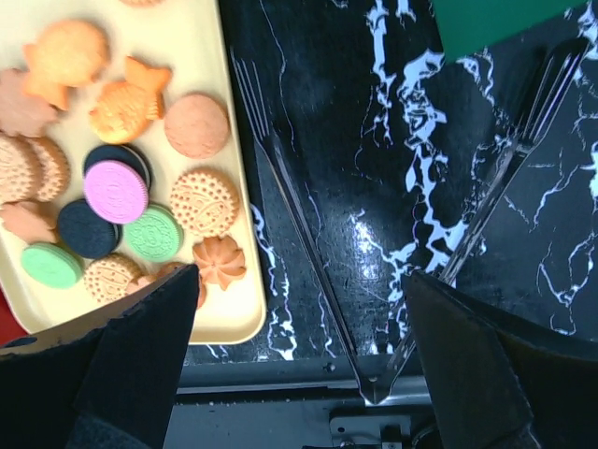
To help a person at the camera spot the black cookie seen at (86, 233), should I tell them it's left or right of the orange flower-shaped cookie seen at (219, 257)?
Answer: left
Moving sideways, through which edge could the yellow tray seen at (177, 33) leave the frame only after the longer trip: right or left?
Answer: right
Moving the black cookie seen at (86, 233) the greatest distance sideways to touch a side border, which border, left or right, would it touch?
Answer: right
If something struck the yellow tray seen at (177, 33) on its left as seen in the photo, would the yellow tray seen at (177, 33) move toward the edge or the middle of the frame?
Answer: the middle
